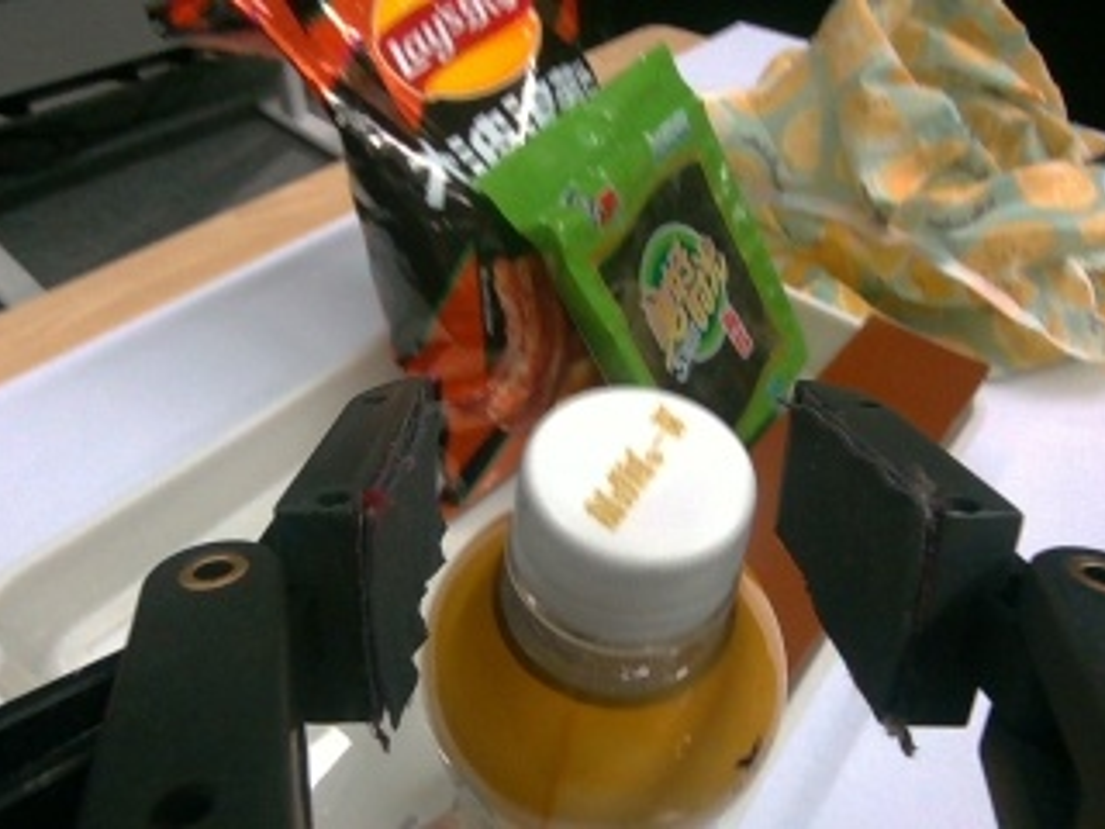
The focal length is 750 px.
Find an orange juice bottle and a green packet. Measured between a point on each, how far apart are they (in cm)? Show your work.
Orange juice bottle: at (630, 495), depth: about 9.0 cm
Green packet: at (616, 191), depth: about 25.4 cm
Offset across the image: about 8.7 cm
Depth offset = 25.4 - 9.0 = 16.4 cm
Straight-line distance = sqrt(offset across the image^2 + depth offset^2) = sqrt(8.7^2 + 16.4^2) = 18.6 cm
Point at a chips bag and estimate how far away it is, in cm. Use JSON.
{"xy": [443, 77], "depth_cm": 25.0}
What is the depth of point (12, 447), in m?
0.311
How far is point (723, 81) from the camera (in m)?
0.594
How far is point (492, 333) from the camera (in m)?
0.251
